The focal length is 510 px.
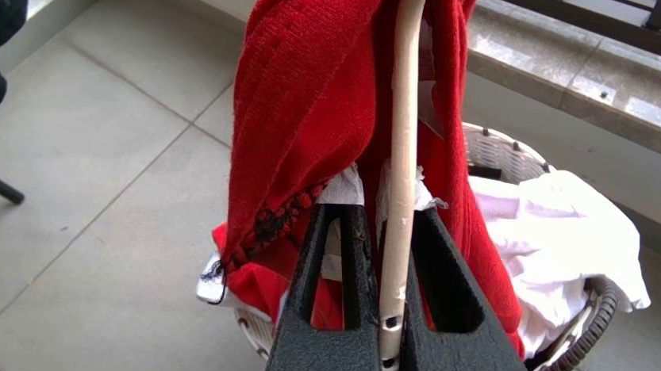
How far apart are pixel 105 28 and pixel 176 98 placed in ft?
1.288

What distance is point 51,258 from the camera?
1.047m

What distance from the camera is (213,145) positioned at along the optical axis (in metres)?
1.116

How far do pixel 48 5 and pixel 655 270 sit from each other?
153.4 centimetres

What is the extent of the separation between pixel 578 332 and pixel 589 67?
39.5 centimetres

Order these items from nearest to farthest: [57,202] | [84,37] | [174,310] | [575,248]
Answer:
[575,248] < [174,310] < [57,202] < [84,37]

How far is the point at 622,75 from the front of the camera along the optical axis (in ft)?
2.236

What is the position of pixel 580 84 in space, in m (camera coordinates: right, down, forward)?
(0.333, -0.135, 0.687)

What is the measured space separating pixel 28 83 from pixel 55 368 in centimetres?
80.0

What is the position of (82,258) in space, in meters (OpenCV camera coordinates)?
(-0.504, 0.149, 1.032)

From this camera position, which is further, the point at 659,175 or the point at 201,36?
the point at 201,36

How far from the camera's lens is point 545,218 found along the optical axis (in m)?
0.518

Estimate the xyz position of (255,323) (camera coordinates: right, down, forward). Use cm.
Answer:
(-8.3, 15.0, 55.8)

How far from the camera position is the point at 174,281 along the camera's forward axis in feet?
3.168

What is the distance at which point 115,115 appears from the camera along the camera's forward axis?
4.015ft

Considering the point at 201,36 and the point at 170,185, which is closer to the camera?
the point at 170,185

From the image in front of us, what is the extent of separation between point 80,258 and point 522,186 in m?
0.875

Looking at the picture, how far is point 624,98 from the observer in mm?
663

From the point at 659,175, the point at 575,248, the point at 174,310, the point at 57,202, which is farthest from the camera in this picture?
the point at 57,202

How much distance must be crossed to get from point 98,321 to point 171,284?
0.151 metres

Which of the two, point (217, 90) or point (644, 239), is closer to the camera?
point (644, 239)

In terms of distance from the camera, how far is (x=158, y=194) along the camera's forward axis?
3.537ft

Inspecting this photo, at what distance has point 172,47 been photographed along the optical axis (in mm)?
1307
